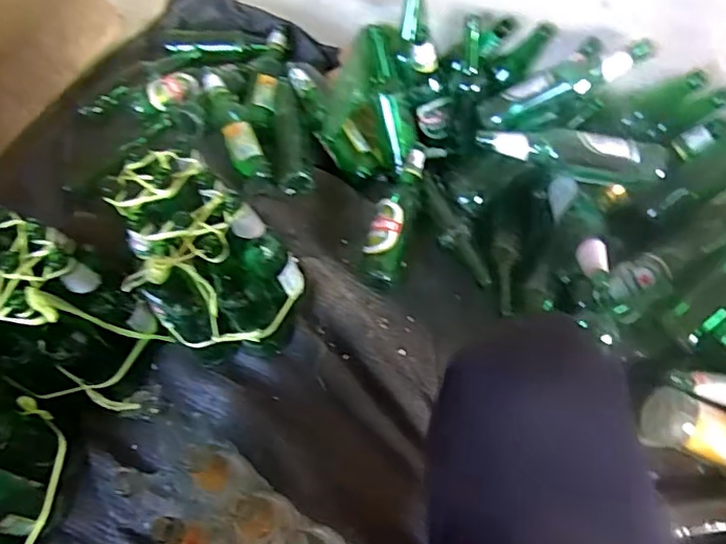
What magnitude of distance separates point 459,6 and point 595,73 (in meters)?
0.26

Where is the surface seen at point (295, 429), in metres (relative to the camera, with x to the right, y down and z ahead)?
(-0.097, 0.226, 0.871)

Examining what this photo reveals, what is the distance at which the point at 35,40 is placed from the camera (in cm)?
111.1

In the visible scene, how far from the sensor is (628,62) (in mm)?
862

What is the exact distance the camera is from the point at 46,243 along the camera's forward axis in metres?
0.79

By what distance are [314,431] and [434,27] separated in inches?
28.39

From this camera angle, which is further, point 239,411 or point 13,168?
point 13,168

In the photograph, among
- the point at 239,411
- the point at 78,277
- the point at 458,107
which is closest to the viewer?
the point at 78,277

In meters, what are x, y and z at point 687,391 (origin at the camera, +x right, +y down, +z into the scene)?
(0.399, 0.147, 0.748)

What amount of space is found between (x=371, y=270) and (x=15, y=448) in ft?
1.85

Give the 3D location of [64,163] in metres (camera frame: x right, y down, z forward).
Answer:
(-0.593, -0.215, 1.207)

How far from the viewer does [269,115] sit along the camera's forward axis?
3.743 ft

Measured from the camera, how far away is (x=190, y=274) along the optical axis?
78.1 centimetres

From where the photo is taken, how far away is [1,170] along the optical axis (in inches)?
43.82

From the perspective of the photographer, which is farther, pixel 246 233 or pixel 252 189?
pixel 252 189

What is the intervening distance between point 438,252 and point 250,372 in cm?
35.2

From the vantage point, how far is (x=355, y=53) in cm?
112.9

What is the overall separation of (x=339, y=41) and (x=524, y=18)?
1.300 feet

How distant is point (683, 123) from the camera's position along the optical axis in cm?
87.9

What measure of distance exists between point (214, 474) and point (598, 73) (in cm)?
74.7

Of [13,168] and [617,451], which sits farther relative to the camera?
[13,168]

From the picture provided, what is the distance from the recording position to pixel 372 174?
108.6 cm

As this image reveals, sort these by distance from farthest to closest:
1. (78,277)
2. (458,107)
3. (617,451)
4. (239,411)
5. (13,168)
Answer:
(13,168) > (458,107) > (239,411) > (78,277) > (617,451)
